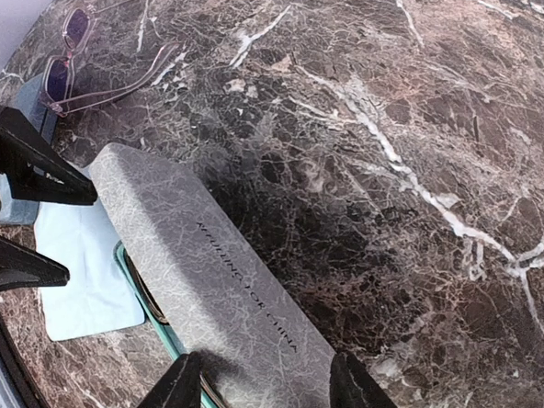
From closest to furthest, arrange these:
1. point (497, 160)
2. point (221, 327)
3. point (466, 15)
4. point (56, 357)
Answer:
1. point (221, 327)
2. point (497, 160)
3. point (466, 15)
4. point (56, 357)

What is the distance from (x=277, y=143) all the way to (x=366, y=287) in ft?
0.323

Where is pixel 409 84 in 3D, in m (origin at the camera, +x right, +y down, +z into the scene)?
(0.086, -0.075, 0.175)

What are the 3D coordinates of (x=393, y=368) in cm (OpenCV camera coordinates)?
(6.5, 8.7, 14.4)

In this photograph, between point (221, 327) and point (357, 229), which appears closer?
point (221, 327)

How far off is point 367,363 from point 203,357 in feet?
0.330

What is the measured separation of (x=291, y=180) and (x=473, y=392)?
16.3cm

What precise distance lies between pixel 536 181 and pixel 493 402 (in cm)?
12.8

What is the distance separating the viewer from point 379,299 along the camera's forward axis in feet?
0.508

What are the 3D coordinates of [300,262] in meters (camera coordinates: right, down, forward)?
(0.016, 0.032, 0.171)

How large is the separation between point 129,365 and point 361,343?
0.158m

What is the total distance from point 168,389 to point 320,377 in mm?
59

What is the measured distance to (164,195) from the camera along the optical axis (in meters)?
0.126

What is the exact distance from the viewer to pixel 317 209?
17.5cm

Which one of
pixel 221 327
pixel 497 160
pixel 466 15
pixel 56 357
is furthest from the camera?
pixel 56 357

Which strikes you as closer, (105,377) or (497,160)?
(497,160)

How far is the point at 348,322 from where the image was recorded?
0.157 m

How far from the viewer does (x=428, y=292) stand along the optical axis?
0.485 feet

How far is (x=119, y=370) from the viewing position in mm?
189

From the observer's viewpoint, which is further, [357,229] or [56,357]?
[56,357]

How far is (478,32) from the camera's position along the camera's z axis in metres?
0.167

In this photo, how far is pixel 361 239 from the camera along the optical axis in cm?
16.5

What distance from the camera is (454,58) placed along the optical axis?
16.9cm
